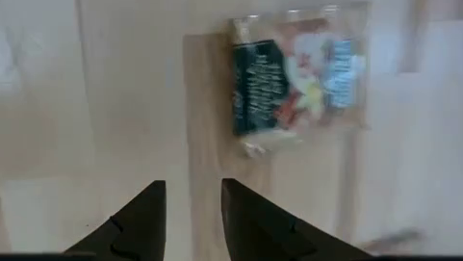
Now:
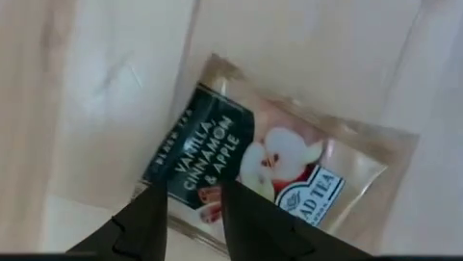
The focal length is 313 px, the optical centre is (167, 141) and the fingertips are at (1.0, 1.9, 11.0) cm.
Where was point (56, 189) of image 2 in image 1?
[3, 174]
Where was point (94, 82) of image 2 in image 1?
[4, 62]
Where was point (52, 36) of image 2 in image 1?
out of view
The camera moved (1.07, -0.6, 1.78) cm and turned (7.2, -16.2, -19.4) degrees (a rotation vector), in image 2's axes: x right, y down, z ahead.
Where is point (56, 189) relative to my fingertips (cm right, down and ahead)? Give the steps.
Same point in image 1: (3, 174)
Lens distortion: small
Corrected for the turn = (3, 174) rotated by (-7.2, 16.2, 19.4) degrees = (93, 171)
Disparity in x = 93 - 56 = 37 px
Pixels from centre = 93 - 167 = -74 px
Depth = (focal length * move right - pixels from centre * move ahead) / disparity = (313 * 1.07 - (-74) * 1.78) / 37 = (334.91 - (-131.72)) / 37 = 466.63 / 37 = 12.6 cm
Right of the camera = (x - centre x) * depth / focal length = (56 - 167) * 12.6 / 313 = -4.5 cm
Down from the camera = (y - centre y) * depth / focal length = (189 - 141) * 12.6 / 313 = 1.9 cm
From the fingertips = (right, down, depth) - fingertips = (-4.5, 1.9, 12.6) - (1.0, 1.9, 11.0) = (-5.5, 0.0, 1.6) cm
If I closed now, would that point be between the fingertips? no
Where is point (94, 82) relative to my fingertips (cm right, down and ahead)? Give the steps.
Same point in image 1: (4, 62)
Lens distortion: small
Corrected for the turn = (4, 62) rotated by (-7.2, 16.2, 19.4) degrees = (130, 77)
Disparity in x = 130 - 94 = 36 px
Pixels from centre = 130 - 167 = -37 px
Depth = (focal length * move right - pixels from centre * move ahead) / disparity = (313 * 1.07 - (-37) * 1.78) / 36 = (334.91 - (-65.86)) / 36 = 400.77 / 36 = 11.1 cm
Right of the camera = (x - centre x) * depth / focal length = (94 - 167) * 11.1 / 313 = -2.6 cm
Down from the camera = (y - centre y) * depth / focal length = (82 - 141) * 11.1 / 313 = -2.1 cm
From the fingertips = (right, down, depth) - fingertips = (-2.6, -2.1, 11.1) - (1.0, 1.9, 11.0) = (-3.6, -4.0, 0.1) cm
If I closed now, would that point be between the fingertips? no
